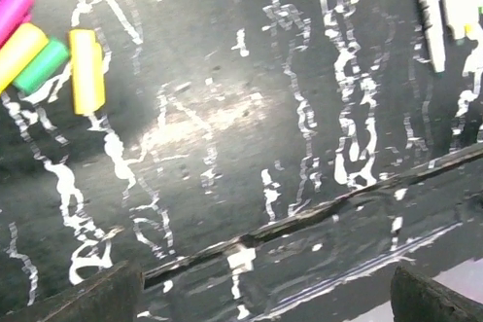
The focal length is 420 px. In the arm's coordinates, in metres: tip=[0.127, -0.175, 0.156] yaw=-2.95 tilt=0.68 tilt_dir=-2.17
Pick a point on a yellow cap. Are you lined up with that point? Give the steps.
Yellow cap: at (26, 42)
Going straight down, the gripper lands at: (155, 163)
Error right in the picture ≈ -0.058 m
Error up in the picture ≈ 0.072 m
Picture right, in the arm's axes = (cos(yaw), sin(yaw)) = (cos(-2.95), sin(-2.95)) = (-0.982, -0.190)
Picture up, in the arm's axes = (-sin(yaw), cos(yaw)) = (0.190, -0.982)
Move = error right × picture right + error up × picture up = -0.058 × (-0.982, -0.190) + 0.072 × (0.190, -0.982) = (0.071, -0.060) m
Target = tip + move = (0.127, -0.175) + (0.071, -0.060) = (0.198, -0.235) m
Distance to move = √(0.071² + (-0.060)²) = 0.093 m
Lined up (within 0.02 m)? 0.093 ≥ 0.02, so no
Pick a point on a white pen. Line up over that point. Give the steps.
White pen: at (430, 5)
Going straight down, the gripper lands at: (155, 163)
Error right in the picture ≈ 0.217 m
Error up in the picture ≈ 0.093 m
Picture right, in the arm's axes = (cos(yaw), sin(yaw)) = (cos(-2.95), sin(-2.95)) = (-0.982, -0.190)
Picture up, in the arm's axes = (-sin(yaw), cos(yaw)) = (0.190, -0.982)
Move = error right × picture right + error up × picture up = 0.217 × (-0.982, -0.190) + 0.093 × (0.190, -0.982) = (-0.195, -0.133) m
Target = tip + move = (0.127, -0.175) + (-0.195, -0.133) = (-0.068, -0.308) m
Distance to move = √((-0.195)² + (-0.133)²) = 0.236 m
Lined up to begin with (within 0.02 m)? 0.236 ≥ 0.02, so no
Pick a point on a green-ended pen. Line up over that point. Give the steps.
Green-ended pen: at (51, 56)
Going straight down, the gripper lands at: (155, 163)
Error right in the picture ≈ -0.047 m
Error up in the picture ≈ 0.065 m
Picture right, in the arm's axes = (cos(yaw), sin(yaw)) = (cos(-2.95), sin(-2.95)) = (-0.982, -0.190)
Picture up, in the arm's axes = (-sin(yaw), cos(yaw)) = (0.190, -0.982)
Move = error right × picture right + error up × picture up = -0.047 × (-0.982, -0.190) + 0.065 × (0.190, -0.982) = (0.059, -0.055) m
Target = tip + move = (0.127, -0.175) + (0.059, -0.055) = (0.186, -0.230) m
Distance to move = √(0.059² + (-0.055)²) = 0.081 m
Lined up to begin with (within 0.02 m)? 0.081 ≥ 0.02, so no
